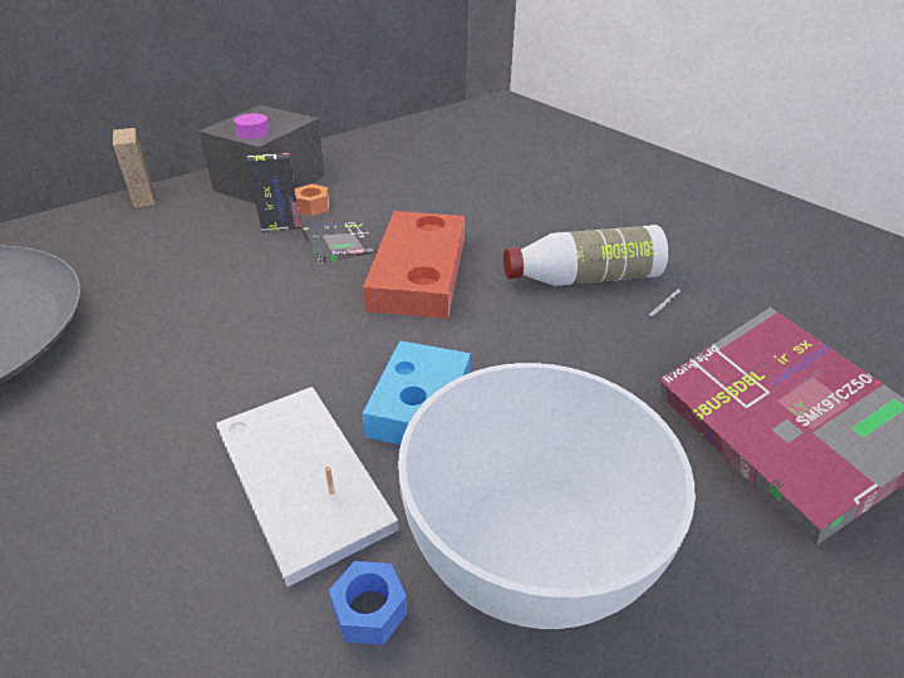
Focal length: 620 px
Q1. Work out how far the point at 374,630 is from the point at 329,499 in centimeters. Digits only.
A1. 9.9

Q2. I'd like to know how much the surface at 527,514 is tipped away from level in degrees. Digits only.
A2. 0

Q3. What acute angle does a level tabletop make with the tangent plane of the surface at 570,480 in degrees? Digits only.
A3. 52

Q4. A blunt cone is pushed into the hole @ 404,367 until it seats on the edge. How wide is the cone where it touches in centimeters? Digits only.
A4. 1.6

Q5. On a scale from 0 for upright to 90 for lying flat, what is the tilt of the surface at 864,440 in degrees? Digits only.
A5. 69

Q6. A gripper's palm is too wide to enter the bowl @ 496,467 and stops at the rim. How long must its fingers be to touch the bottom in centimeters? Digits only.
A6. 8.2

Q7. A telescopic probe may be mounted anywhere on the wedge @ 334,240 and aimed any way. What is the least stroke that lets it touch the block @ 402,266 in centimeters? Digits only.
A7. 0.8

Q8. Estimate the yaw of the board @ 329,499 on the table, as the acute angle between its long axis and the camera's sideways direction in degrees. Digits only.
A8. 58

